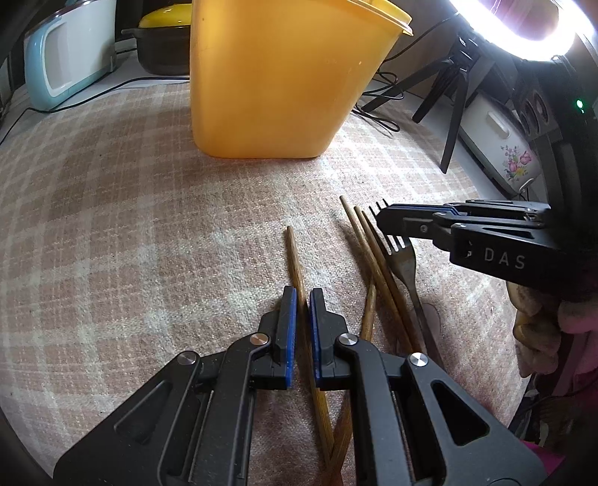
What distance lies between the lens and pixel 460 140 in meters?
0.443

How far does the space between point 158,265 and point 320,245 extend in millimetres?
102

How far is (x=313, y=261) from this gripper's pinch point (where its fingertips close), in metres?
0.025

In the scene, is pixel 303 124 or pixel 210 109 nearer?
pixel 210 109

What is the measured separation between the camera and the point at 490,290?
19.2 centimetres

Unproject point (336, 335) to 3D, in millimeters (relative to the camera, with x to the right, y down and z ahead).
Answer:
(14, 39, 83)

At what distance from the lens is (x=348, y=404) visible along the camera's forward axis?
10.2 cm

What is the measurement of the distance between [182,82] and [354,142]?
0.221m

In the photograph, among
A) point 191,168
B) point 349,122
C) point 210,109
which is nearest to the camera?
point 210,109

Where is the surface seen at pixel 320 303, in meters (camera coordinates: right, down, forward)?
(0.010, 0.032, 0.106)

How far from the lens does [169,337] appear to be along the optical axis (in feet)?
0.313

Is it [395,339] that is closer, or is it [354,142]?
[395,339]

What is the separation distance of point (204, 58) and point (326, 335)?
0.149 m

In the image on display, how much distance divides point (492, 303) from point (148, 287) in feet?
1.017

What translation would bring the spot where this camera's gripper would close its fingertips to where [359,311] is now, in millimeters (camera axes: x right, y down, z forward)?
(37, 12, 5)

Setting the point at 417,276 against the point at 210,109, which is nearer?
the point at 210,109

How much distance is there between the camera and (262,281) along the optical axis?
0.128 m

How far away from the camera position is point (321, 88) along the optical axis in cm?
12.3

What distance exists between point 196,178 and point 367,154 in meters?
0.172

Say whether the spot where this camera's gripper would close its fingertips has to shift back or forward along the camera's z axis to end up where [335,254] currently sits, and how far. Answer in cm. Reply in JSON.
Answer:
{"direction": "forward", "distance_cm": 2.1}

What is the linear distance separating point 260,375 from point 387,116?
377 mm

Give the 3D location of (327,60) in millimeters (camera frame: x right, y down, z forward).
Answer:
(16, -101, 103)

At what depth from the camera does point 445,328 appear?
0.488 feet

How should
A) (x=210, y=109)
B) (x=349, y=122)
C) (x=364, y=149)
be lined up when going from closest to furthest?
(x=210, y=109)
(x=364, y=149)
(x=349, y=122)

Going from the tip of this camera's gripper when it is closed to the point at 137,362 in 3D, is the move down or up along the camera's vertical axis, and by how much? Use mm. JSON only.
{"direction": "down", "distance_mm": 29}

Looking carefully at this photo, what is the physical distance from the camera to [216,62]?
92 millimetres

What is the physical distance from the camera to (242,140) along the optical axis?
149 millimetres
